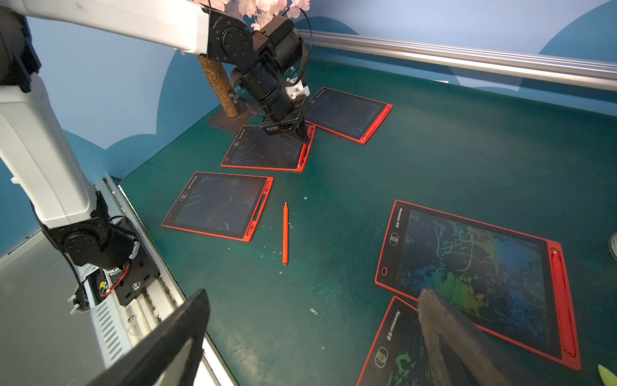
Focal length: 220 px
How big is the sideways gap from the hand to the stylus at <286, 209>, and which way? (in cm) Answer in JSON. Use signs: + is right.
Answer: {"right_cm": -4.9}
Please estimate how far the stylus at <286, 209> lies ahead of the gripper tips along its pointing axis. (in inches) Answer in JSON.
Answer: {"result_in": 11.9}
